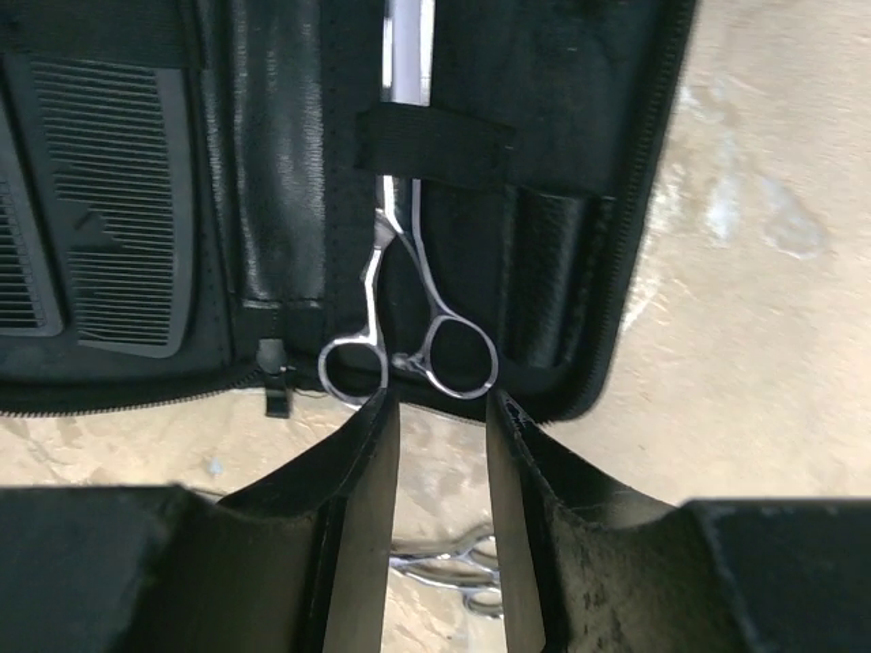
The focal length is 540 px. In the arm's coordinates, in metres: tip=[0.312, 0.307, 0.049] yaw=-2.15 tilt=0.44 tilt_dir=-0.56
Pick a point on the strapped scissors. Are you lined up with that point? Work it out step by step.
Strapped scissors: pixel (408, 357)
Where the gripper would land: (443, 347)
Error right in the picture ≈ -0.012 m
Error up in the picture ≈ -0.004 m
Picture right, in the arm's axes = (cos(yaw), sin(yaw)) = (cos(-2.15), sin(-2.15)) = (-0.547, -0.837)
Picture up, in the arm's axes = (-sin(yaw), cos(yaw)) = (0.837, -0.547)
Move = error right · picture right + error up · picture up = -0.012 · (-0.547, -0.837) + (-0.004) · (0.837, -0.547) = (0.003, 0.012) m
Target = tip + move = (0.312, 0.307) + (0.003, 0.012) = (0.315, 0.319) m
Length of the move = √(0.003² + 0.012²) = 0.012 m
Lined up (within 0.02 m)? 0.012 < 0.02, so yes
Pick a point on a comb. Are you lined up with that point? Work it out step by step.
Comb: pixel (114, 204)
Where the gripper would land: (443, 347)
Error right in the picture ≈ -0.097 m
Error up in the picture ≈ 0.048 m
Picture right, in the arm's axes = (cos(yaw), sin(yaw)) = (cos(-2.15), sin(-2.15)) = (-0.547, -0.837)
Picture up, in the arm's axes = (-sin(yaw), cos(yaw)) = (0.837, -0.547)
Move = error right · picture right + error up · picture up = -0.097 · (-0.547, -0.837) + 0.048 · (0.837, -0.547) = (0.093, 0.055) m
Target = tip + move = (0.312, 0.307) + (0.093, 0.055) = (0.405, 0.362) m
Length of the move = √(0.093² + 0.055²) = 0.108 m
Lined up (within 0.02 m)? 0.108 ≥ 0.02, so no
